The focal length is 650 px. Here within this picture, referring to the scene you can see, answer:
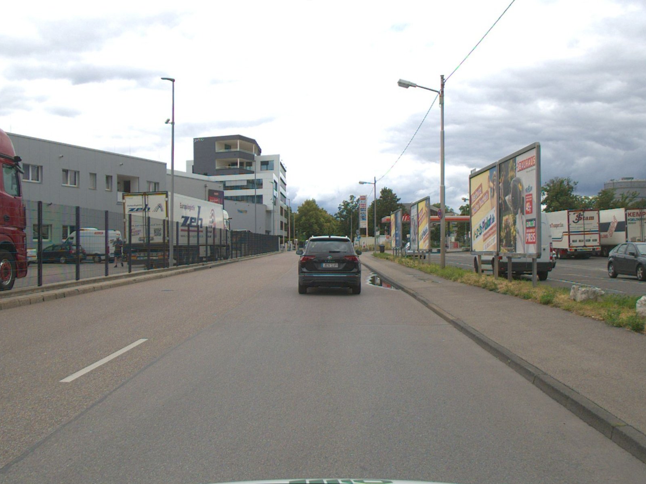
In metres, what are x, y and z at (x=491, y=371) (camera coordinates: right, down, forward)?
(2.01, 1.47, 7.87)

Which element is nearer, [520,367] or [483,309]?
[520,367]

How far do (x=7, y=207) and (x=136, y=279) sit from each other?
8.16m

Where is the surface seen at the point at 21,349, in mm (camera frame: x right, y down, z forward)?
(-4152, 1415, 8889)

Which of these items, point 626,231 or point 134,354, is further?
point 626,231

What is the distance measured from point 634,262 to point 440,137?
931 centimetres

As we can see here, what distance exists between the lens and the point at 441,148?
95.6 ft

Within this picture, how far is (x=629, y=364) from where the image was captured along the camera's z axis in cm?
744

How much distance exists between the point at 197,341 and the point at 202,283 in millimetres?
13720

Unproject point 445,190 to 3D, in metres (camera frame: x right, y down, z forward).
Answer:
(5.43, -2.17, 29.16)

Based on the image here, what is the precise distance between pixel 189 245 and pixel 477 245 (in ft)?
54.1

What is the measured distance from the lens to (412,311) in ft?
46.2

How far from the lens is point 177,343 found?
381 inches

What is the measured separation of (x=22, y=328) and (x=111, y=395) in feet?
17.6

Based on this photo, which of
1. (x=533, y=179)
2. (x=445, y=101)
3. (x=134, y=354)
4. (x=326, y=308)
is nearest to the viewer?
(x=134, y=354)

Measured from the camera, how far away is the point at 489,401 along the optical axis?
646 centimetres

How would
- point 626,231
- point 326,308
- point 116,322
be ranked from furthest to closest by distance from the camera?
point 626,231 > point 326,308 > point 116,322

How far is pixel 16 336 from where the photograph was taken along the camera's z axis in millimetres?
9950

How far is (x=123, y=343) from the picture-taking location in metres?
9.47

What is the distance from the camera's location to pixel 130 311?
13.6 meters

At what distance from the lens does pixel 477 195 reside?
23.2 metres

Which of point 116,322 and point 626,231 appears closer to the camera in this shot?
point 116,322

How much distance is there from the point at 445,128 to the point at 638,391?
78.4 ft
